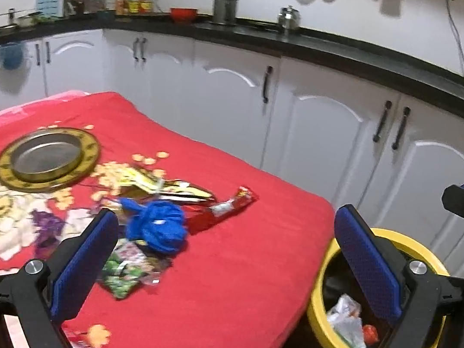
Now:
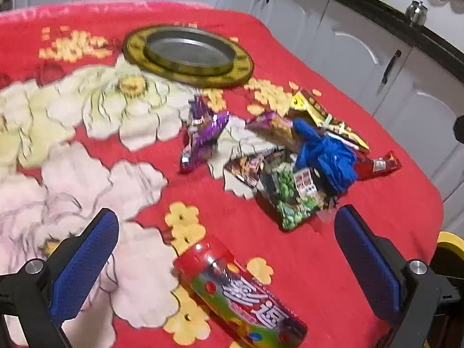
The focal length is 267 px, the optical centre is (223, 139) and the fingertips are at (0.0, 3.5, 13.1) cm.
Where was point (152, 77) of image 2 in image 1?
[15, 192]
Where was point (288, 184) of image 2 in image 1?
[116, 260]
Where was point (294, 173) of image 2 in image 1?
[118, 249]
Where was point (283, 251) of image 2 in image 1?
[118, 316]
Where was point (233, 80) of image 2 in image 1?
[79, 173]
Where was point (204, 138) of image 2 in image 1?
[53, 237]
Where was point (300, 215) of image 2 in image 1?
[128, 284]
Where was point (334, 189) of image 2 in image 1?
[161, 252]
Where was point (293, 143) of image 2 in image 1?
[126, 219]
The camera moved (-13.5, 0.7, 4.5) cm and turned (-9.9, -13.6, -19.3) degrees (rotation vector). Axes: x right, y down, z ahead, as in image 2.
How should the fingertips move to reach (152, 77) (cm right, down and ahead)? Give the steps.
Same point in image 1: (15, 192)
Lens distortion: too large to triangulate
Depth ~ 30.6 cm
Right of the camera ~ -8.4 cm
Down from the camera ~ -7.5 cm
From the fingertips = (right, down, depth) - fingertips = (-8.4, -7.5, 30.6) - (0.0, 3.5, 13.1) = (-8.4, -11.0, 17.5) cm
Would closing now pinch that exact spot? no
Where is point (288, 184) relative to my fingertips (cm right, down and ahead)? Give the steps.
Same point in image 1: (116, 260)
Lens distortion: too large to triangulate
Depth ~ 22.8 cm
Right of the camera ~ 5.8 cm
Down from the camera ~ 4.0 cm
From the fingertips = (right, down, depth) - fingertips = (5.8, 4.0, 22.8) - (0.0, 3.5, 13.1) = (5.8, 0.5, 9.7) cm
Would closing now pinch that exact spot? no
